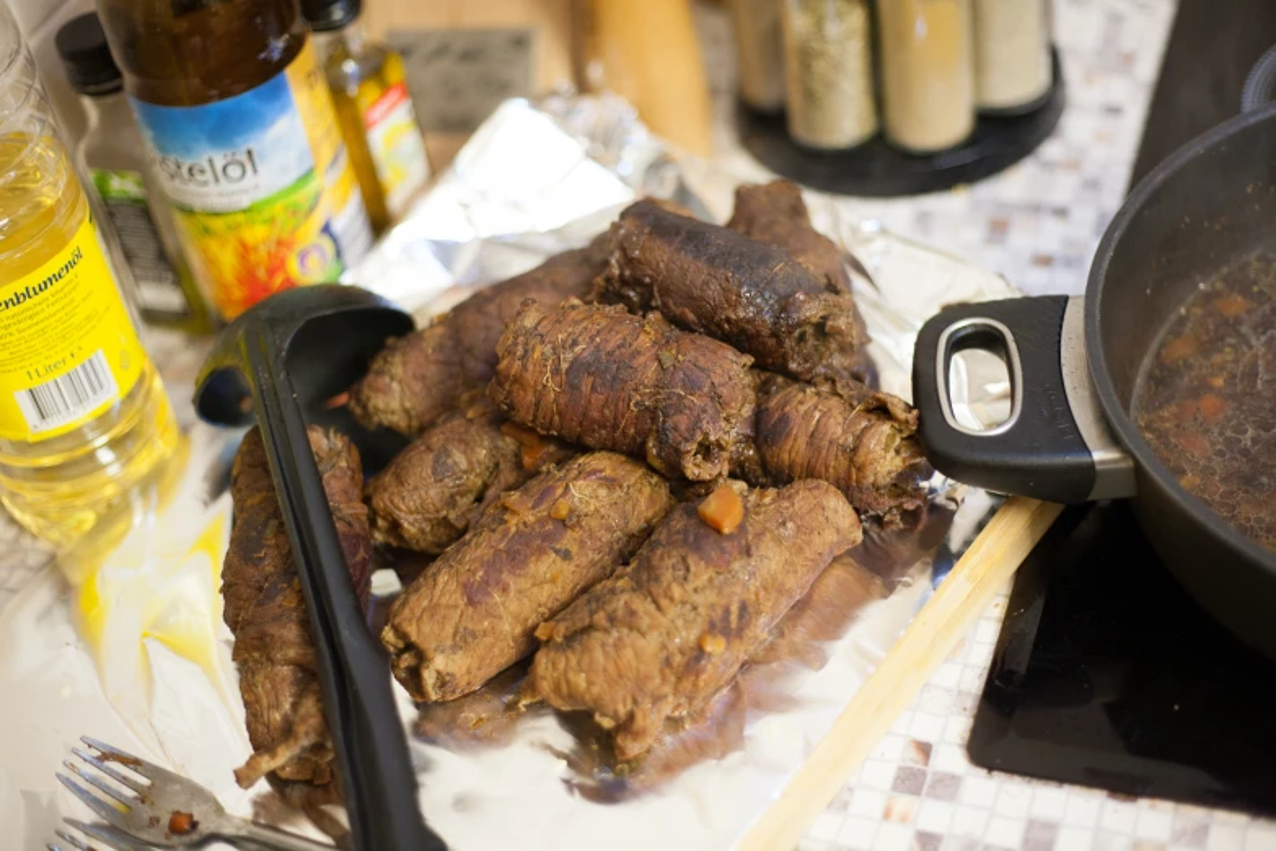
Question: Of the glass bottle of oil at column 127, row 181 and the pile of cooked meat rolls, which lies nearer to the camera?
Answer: pile of cooked meat rolls

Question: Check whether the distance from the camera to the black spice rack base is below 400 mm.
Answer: No

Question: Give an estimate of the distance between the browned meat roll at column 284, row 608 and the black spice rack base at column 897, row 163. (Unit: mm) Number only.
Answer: 441

